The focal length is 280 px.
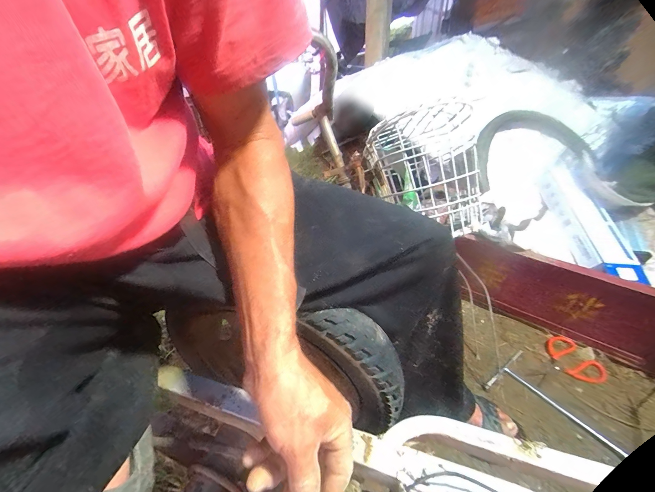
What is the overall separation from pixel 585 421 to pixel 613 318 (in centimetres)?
27.8

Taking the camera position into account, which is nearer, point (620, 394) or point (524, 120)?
point (620, 394)

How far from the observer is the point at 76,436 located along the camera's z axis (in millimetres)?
206

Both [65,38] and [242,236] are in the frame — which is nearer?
[65,38]

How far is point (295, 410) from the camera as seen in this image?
0.704ft

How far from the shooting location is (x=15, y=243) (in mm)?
116

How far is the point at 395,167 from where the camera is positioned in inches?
32.10

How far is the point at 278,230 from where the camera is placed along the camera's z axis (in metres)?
0.28

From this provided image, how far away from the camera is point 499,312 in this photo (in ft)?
3.10

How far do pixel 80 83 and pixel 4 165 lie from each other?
4.7cm

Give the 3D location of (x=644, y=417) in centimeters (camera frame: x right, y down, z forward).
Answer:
(80.5, 43.4, 70.8)

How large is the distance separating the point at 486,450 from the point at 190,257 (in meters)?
0.37

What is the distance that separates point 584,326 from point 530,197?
42.7 cm

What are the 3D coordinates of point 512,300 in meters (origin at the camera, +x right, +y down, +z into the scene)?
(0.590, 0.175, 0.890)

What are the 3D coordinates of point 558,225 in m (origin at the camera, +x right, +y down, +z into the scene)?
(0.704, -0.063, 0.850)

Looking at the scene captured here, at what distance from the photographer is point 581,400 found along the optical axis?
711 millimetres

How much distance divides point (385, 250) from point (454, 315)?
0.23m

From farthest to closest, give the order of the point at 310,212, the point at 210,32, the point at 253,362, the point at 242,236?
the point at 310,212 > the point at 242,236 > the point at 253,362 > the point at 210,32

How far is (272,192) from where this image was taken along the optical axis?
0.29 m

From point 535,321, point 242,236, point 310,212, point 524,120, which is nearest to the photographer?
point 242,236

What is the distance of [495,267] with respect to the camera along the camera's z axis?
0.87 m

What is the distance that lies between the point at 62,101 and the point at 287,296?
0.636 ft

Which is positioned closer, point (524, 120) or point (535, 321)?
point (535, 321)
